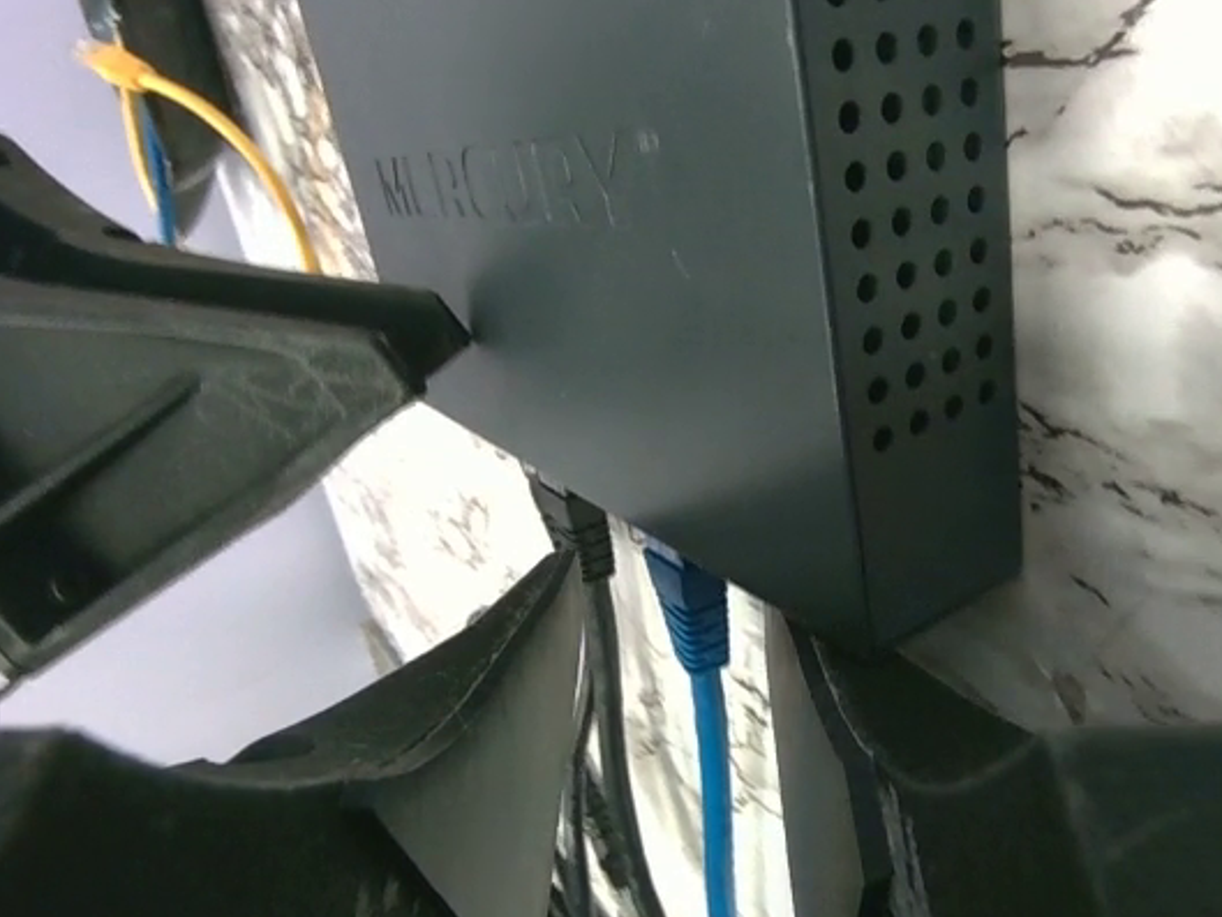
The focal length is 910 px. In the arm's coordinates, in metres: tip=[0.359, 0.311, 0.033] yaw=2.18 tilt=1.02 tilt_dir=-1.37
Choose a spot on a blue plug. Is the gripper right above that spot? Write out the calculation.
Blue plug: at (684, 597)
Spot straight below the gripper: (671, 572)
Gap right in the image ≈ 0.005 m
Gap up in the image ≈ -0.001 m
Image right, in the arm's axes = (cos(yaw), sin(yaw)) = (cos(2.18), sin(2.18)) = (-0.572, 0.820)
Image up, in the arm's axes = (-sin(yaw), cos(yaw)) = (-0.820, -0.572)
Move = gap right · image right + gap up · image up = 0.005 · (-0.572, 0.820) + (-0.001) · (-0.820, -0.572) = (-0.002, 0.005) m
Goal = tip + move = (0.359, 0.311) + (-0.002, 0.005) = (0.357, 0.316) m
Distance to move = √((-0.002)² + 0.005²) = 0.005 m
Lined up (within 0.02 m)? 0.005 < 0.02, so yes
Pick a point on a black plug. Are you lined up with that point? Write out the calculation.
Black plug: at (578, 530)
Spot straight below the gripper: (671, 572)
Gap right in the image ≈ -0.040 m
Gap up in the image ≈ -0.016 m (as if seen from straight overhead; perspective puts the point's pixel above the landing spot)
Image right, in the arm's axes = (cos(yaw), sin(yaw)) = (cos(2.18), sin(2.18)) = (-0.572, 0.820)
Image up, in the arm's axes = (-sin(yaw), cos(yaw)) = (-0.820, -0.572)
Move = gap right · image right + gap up · image up = -0.040 · (-0.572, 0.820) + (-0.016) · (-0.820, -0.572) = (0.036, -0.024) m
Goal = tip + move = (0.359, 0.311) + (0.036, -0.024) = (0.395, 0.287) m
Distance to move = √(0.036² + (-0.024)²) = 0.043 m
Lined up (within 0.02 m)? 0.043 ≥ 0.02, so no
